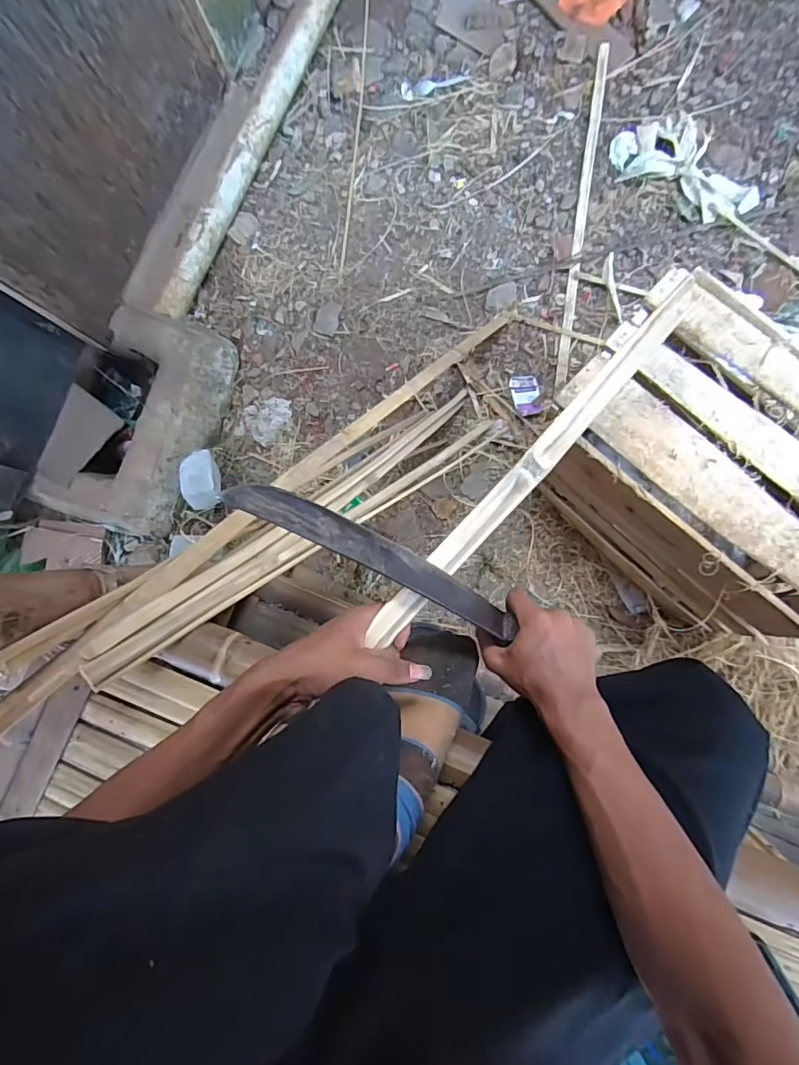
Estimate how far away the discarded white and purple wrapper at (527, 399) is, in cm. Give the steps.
Edge pixels: (526, 375), (526, 417)
Actual size ≈ 9.9 cm
Size in the image = 417 - 375 = 42 px
Focal length ≈ 500 px
Depth = focal length · actual size / size in the image = 500 · 9.9 / 42 = 117.9 cm
